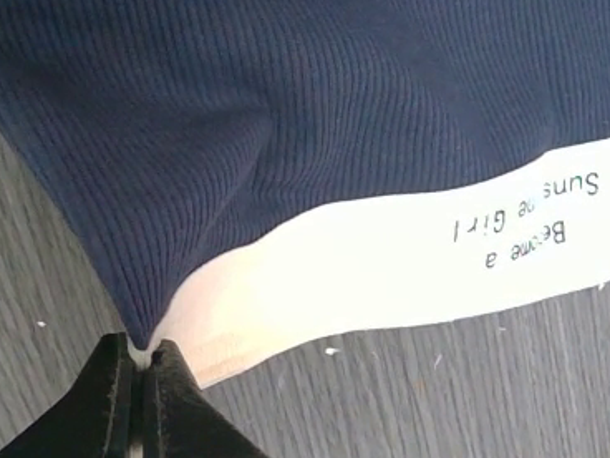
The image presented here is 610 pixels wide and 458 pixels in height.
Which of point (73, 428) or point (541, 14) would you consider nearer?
point (73, 428)

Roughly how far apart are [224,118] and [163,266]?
39mm

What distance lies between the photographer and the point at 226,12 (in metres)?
0.16

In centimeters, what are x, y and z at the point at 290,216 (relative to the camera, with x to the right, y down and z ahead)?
(-0.4, -0.3, 17.7)

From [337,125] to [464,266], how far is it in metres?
0.06

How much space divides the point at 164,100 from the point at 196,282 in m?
0.04

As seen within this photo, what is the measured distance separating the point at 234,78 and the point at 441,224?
0.229 ft

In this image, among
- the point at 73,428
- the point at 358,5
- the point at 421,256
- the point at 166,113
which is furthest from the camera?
the point at 421,256

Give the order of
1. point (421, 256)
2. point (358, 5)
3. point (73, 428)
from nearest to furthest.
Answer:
1. point (73, 428)
2. point (358, 5)
3. point (421, 256)

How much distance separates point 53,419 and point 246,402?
0.10m

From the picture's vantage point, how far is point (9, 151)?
15.5 centimetres

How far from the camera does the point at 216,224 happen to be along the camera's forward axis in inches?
6.29

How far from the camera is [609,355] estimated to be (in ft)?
0.78

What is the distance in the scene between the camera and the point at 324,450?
0.660 feet

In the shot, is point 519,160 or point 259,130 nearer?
point 259,130

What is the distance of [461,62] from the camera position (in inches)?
7.62

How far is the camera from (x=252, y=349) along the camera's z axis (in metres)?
0.18

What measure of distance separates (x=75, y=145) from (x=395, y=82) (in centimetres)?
8.1

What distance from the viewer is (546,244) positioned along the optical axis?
8.43 inches

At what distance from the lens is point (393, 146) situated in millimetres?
184

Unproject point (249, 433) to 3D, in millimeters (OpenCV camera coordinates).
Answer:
(-15, 55, 191)

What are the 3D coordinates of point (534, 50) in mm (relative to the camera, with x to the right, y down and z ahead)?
(57, -45, 202)

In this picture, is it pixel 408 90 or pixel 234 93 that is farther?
pixel 408 90
